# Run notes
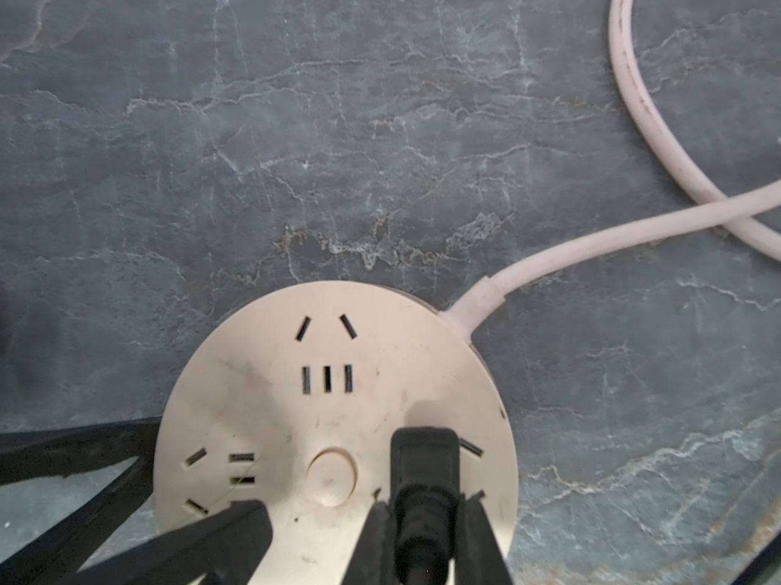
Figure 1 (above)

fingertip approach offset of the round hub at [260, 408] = 3.0cm
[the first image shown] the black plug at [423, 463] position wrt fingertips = Left: 0.1cm, up: 0.5cm, forward: 1.1cm
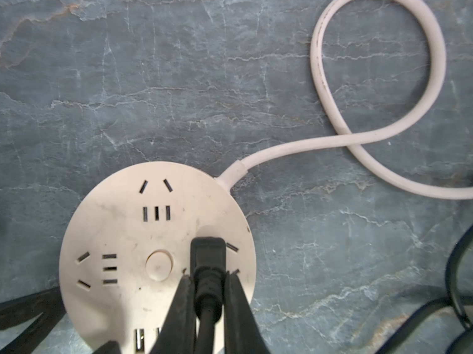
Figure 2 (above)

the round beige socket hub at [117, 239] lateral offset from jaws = Left: 5.1cm
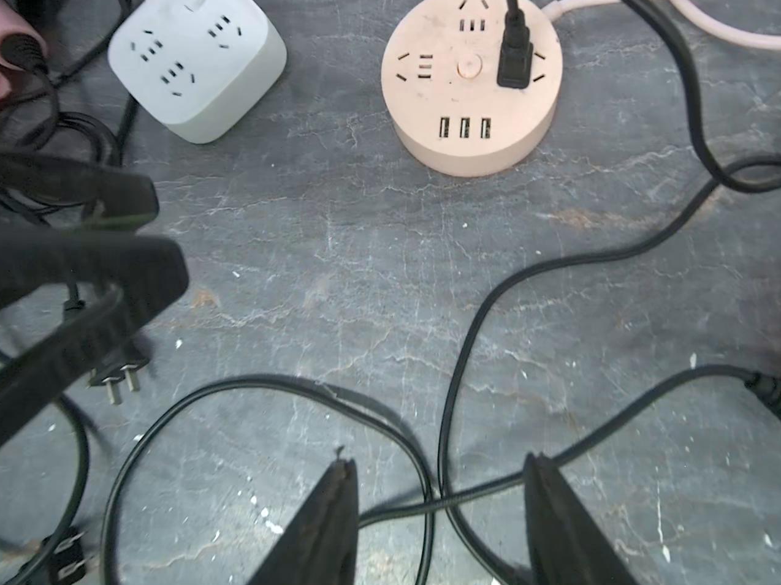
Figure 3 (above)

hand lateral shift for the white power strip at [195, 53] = Left: 16.4cm
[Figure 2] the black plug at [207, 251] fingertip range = 1.4cm
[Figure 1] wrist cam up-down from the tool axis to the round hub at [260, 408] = Up: 0.5cm
